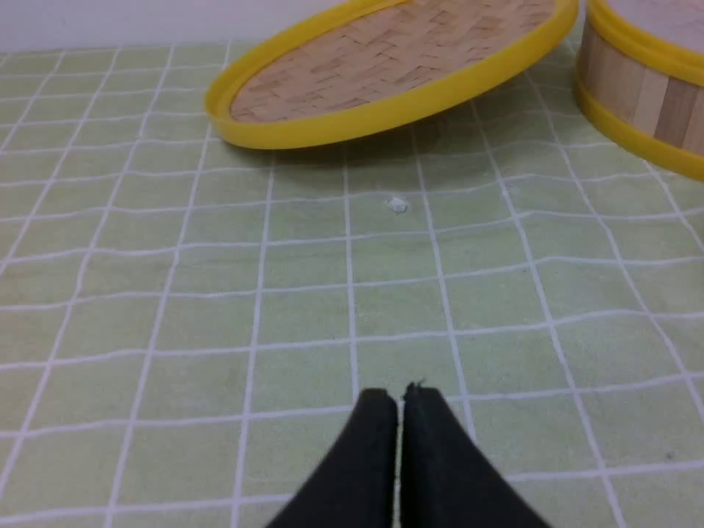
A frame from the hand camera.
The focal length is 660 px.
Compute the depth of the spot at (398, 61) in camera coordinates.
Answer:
Around 49.4 centimeters.
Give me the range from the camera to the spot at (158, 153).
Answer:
Somewhere near 45.9 centimeters.
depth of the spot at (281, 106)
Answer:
I'd say 47.7 centimeters.
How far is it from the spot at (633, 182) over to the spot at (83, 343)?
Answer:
I'd say 31.9 centimeters.
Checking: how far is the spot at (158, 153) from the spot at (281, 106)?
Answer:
They're about 9.1 centimeters apart.
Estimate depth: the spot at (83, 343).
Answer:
The depth is 32.8 centimeters.
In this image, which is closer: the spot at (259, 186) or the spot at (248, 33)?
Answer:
The spot at (259, 186), by the look of it.
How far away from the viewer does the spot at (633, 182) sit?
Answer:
Approximately 39.4 centimeters.
